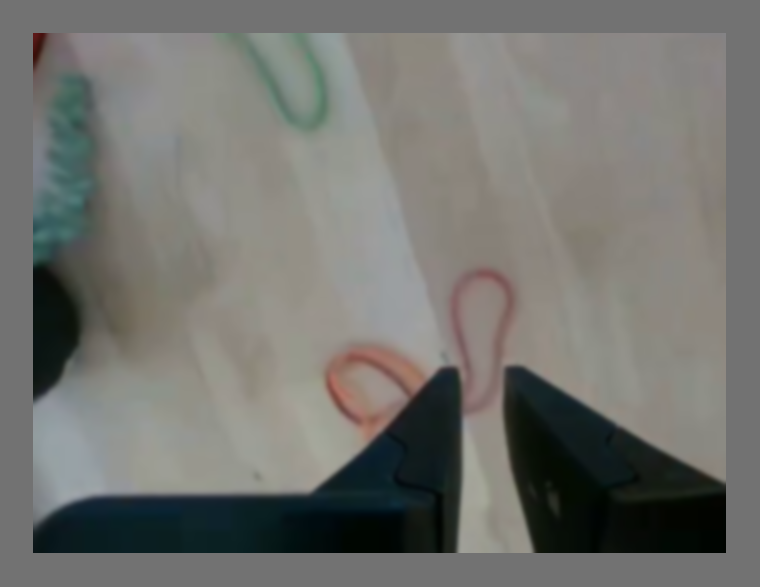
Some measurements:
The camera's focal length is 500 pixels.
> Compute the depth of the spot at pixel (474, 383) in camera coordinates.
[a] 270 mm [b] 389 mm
a
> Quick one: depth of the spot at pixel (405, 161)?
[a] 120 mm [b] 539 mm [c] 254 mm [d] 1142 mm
c
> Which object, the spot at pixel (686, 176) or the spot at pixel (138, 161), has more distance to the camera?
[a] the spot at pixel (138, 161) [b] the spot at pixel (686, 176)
a
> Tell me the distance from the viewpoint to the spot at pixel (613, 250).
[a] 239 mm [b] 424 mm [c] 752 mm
a
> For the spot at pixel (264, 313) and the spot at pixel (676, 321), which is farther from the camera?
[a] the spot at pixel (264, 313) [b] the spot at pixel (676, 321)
a
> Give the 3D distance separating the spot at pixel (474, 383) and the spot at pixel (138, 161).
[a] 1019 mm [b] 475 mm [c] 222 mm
c
